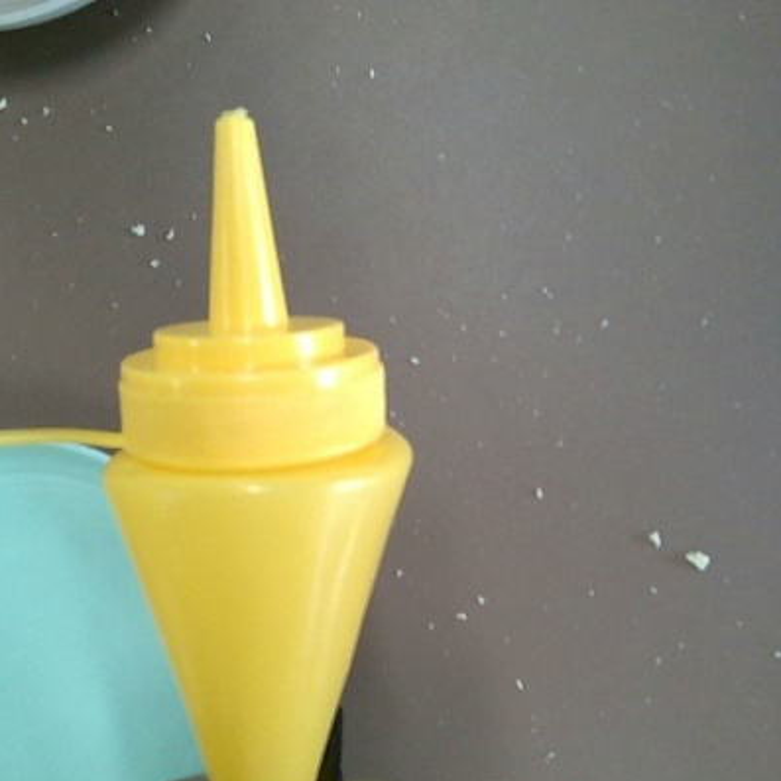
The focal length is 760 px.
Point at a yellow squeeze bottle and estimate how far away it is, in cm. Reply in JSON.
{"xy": [256, 477], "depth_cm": 9.4}
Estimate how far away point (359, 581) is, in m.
0.104
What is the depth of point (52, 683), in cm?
30.7
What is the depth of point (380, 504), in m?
0.102
